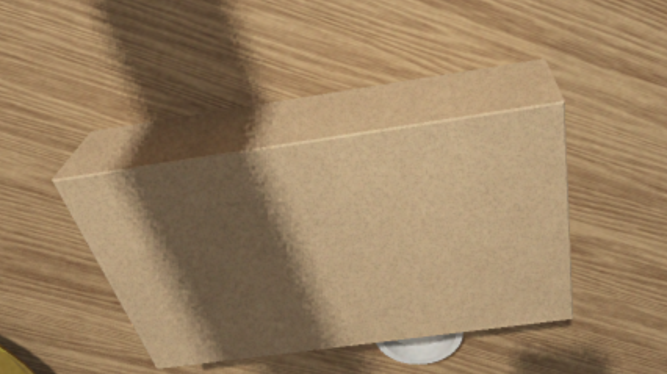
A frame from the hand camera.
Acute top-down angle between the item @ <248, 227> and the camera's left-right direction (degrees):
13 degrees
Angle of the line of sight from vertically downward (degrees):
34 degrees
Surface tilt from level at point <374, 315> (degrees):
0 degrees
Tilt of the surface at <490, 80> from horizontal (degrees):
90 degrees
